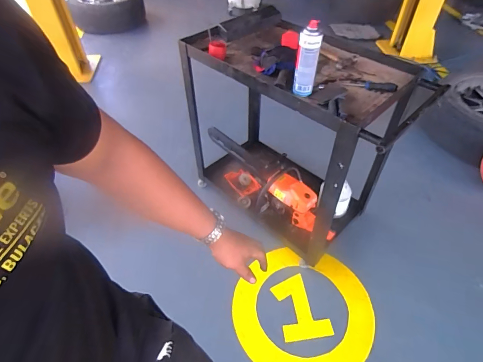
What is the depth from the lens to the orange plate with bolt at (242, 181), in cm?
180.4
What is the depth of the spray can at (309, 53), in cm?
97.8
